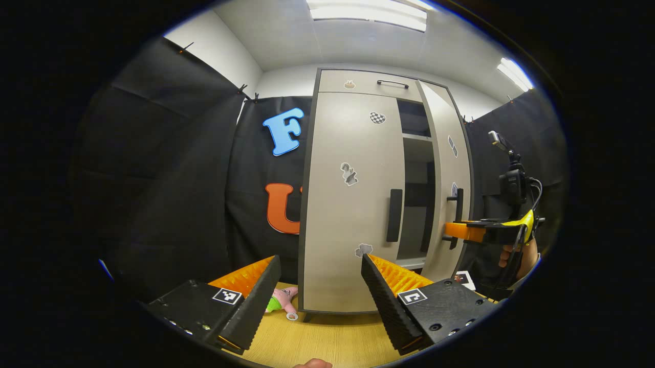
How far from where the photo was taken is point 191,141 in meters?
0.533

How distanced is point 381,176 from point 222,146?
0.821 m

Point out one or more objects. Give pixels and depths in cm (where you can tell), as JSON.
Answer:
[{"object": "double-door shoe cabinet", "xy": [353, 204], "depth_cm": 38.3}, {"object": "wooden desk", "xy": [327, 342]}, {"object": "drawer", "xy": [368, 83], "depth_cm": 42.5}]

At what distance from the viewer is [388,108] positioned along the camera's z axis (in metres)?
0.405

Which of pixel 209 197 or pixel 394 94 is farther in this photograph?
pixel 209 197

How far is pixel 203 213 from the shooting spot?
0.616 metres

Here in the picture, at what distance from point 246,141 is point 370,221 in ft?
2.871

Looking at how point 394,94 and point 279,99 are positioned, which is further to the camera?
point 279,99

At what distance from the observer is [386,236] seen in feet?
1.205

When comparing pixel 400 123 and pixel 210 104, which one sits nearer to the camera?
pixel 400 123

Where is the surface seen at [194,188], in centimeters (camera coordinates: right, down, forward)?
(-60.4, 1.1, 57.1)

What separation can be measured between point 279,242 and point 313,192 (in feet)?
1.956

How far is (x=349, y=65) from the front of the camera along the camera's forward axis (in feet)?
4.676

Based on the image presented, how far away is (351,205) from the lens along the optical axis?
0.383 meters

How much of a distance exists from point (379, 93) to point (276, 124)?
69.8cm

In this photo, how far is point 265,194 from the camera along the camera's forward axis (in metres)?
0.865

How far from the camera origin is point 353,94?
420 millimetres

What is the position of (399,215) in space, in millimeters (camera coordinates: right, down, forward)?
(167, 76, 342)
